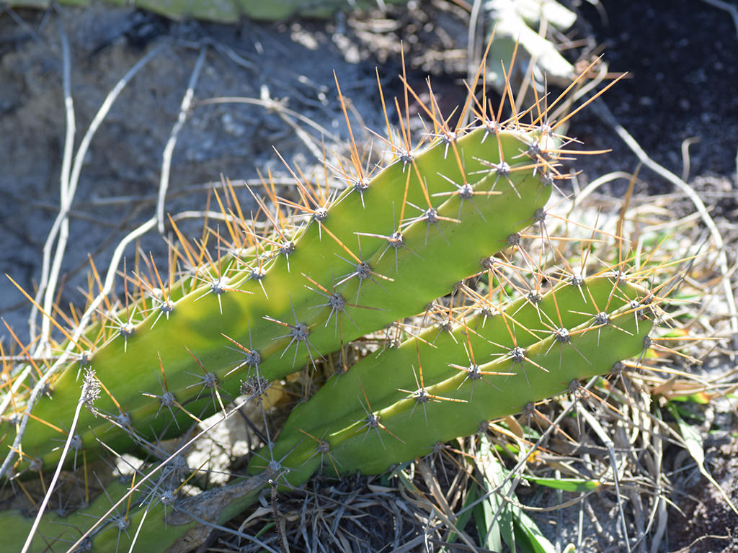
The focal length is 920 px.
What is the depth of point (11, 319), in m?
0.786
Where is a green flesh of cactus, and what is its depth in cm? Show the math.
Location: (300, 297)
Opposite edges: (27, 448), (535, 164)
Span in the image = sqrt((535 - 27)^2 + (448 - 164)^2) = 582 px
Physical span ≈ 34.0 cm
Depth = focal length * physical span / span in the image = 920 * 34.0 / 582 = 53.7 cm
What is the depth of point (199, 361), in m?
0.548
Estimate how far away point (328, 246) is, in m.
0.534
